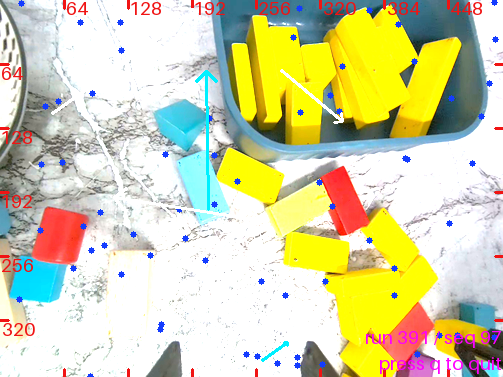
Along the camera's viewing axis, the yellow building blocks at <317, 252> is twenty-three centimetres out.
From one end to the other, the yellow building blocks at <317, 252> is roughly six centimetres.
